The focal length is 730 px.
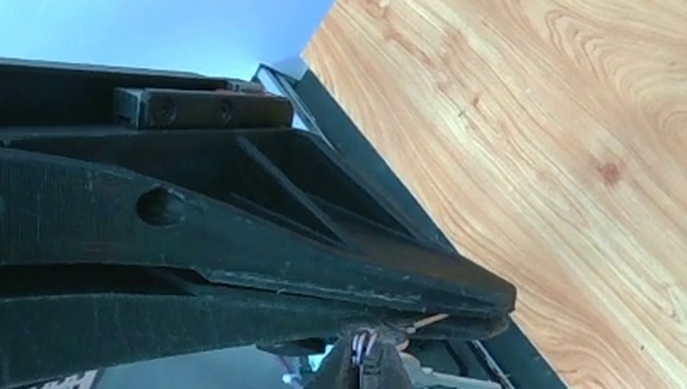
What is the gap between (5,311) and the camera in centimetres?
14.5

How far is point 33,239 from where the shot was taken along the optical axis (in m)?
0.14

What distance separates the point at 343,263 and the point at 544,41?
0.41 m

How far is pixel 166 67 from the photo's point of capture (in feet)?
2.39

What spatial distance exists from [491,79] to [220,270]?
0.43 meters

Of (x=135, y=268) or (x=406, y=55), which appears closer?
(x=135, y=268)

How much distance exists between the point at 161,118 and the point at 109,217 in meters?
0.04

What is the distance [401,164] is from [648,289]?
0.772ft

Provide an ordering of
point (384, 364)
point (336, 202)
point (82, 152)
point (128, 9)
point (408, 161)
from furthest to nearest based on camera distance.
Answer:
point (128, 9), point (408, 161), point (336, 202), point (82, 152), point (384, 364)

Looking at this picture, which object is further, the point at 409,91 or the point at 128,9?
the point at 128,9

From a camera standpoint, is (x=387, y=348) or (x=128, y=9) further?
(x=128, y=9)

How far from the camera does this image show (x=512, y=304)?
16.6cm

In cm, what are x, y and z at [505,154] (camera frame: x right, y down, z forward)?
(11.8, -2.8, 52.7)

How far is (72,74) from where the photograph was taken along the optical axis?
0.17 m

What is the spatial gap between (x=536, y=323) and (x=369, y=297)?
345 mm

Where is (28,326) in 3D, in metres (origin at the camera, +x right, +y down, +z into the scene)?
(-0.062, 0.027, 0.148)

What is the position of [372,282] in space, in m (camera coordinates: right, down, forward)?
(0.007, 0.019, 0.160)

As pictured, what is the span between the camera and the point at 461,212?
54.4 cm

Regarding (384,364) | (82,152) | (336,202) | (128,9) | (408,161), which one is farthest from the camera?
(128,9)

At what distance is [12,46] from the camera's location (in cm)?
65.8

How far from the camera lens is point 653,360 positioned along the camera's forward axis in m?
0.41

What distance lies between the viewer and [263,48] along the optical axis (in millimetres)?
761
